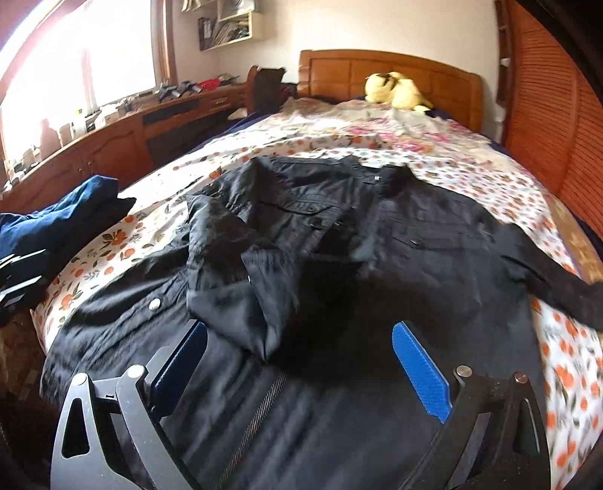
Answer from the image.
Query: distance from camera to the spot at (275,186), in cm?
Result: Maybe 42.7 cm.
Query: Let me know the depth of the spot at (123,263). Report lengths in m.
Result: Looks like 0.301 m.
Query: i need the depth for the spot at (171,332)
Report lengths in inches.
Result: 7.4 in, roughly.
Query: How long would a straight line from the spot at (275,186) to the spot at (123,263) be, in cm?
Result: Somewhere around 30.9 cm.
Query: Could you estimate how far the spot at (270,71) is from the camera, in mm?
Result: 1045 mm.
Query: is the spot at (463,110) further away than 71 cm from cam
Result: yes
